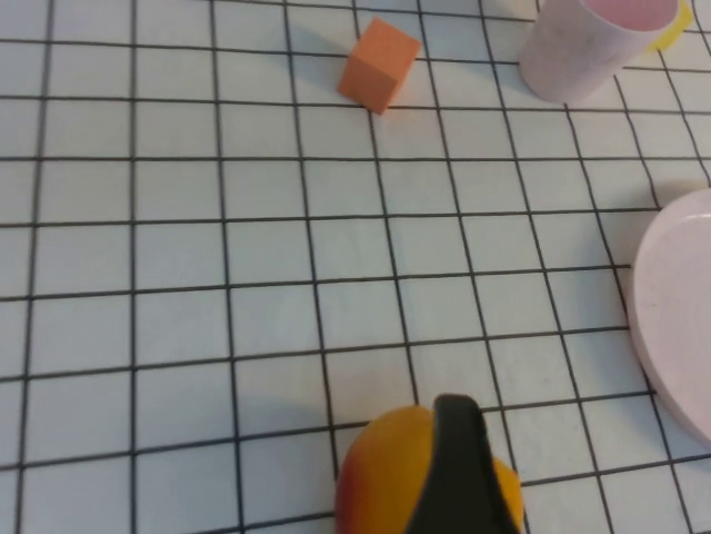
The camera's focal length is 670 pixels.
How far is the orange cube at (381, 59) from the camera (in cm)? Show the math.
Physical size ≈ 5.4 cm
Opposite edges: (357, 101), (399, 30)
Size in pixels = √((399 - 357)² + (101 - 30)²) = 82 px
Distance from the camera = focal length · physical size / size in pixels = 670 · 5.4 / 82 = 44.1 cm
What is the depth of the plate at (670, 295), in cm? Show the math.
Physical size ≈ 13.6 cm
Opposite edges: (669, 205), (669, 409)
Size in pixels = 409 - 205 = 204 px
Distance from the camera = focal length · physical size / size in pixels = 670 · 13.6 / 204 = 44.7 cm
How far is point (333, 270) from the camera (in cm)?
40.7
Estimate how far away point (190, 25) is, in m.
0.460
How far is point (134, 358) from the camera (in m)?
0.356
